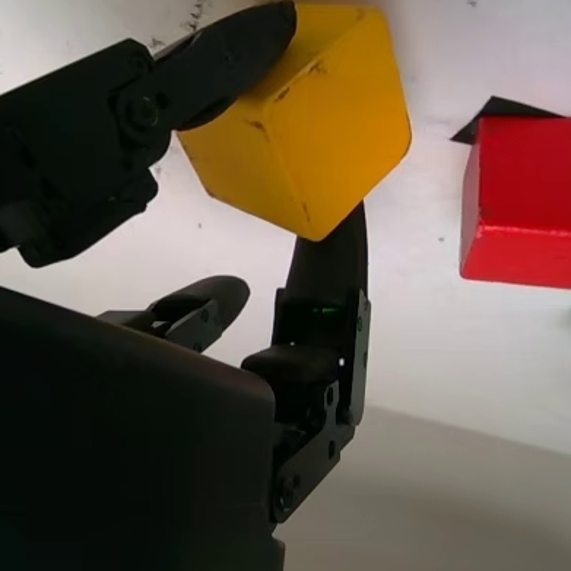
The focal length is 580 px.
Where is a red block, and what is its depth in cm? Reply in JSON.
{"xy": [552, 186], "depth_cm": 18.7}
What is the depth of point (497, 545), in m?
0.89
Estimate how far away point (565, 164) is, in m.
0.19
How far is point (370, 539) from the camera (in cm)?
87.2
